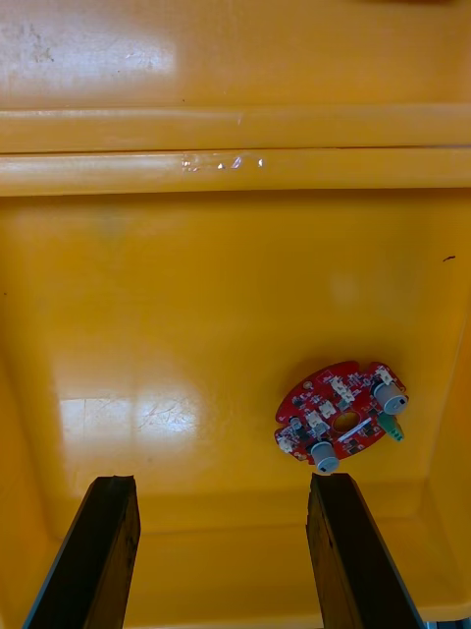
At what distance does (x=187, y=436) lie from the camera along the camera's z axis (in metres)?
0.272

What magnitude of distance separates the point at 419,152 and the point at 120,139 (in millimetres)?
116

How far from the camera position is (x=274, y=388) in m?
0.262

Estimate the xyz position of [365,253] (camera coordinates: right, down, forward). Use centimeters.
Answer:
(8.3, -3.1, 23.0)

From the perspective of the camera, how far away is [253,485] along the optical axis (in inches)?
11.51

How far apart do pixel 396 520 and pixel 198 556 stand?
6.43 inches

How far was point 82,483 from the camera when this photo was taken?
284 mm

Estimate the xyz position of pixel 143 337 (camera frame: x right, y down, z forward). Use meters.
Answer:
(-0.052, 0.020, 0.243)

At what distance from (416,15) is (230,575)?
0.358 meters

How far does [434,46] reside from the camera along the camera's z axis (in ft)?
0.635

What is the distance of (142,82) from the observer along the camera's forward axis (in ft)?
0.632

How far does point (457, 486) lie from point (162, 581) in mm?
221

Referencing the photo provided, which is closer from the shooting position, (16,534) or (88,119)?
(88,119)

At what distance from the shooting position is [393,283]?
0.238 meters

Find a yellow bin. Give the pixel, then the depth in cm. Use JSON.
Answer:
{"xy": [146, 296], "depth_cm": 23.3}

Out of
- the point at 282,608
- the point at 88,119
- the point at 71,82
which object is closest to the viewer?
the point at 88,119

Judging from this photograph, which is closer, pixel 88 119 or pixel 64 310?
pixel 88 119

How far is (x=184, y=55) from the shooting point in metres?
0.189
